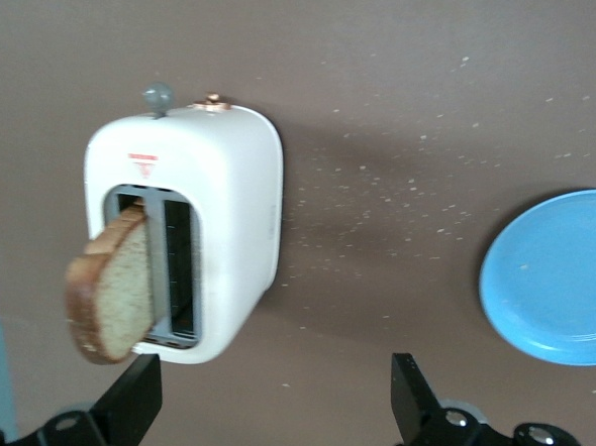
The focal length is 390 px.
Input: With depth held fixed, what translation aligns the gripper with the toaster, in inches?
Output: 2.5 to the left and 3.5 up
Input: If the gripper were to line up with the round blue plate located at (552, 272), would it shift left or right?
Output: right
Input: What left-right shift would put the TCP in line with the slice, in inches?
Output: 5.1 to the left
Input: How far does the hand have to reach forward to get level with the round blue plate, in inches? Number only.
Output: 9.8
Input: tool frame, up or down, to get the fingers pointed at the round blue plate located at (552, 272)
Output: down
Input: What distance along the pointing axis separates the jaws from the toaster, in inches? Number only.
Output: 5.2
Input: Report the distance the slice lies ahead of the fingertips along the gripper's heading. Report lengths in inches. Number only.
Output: 4.5
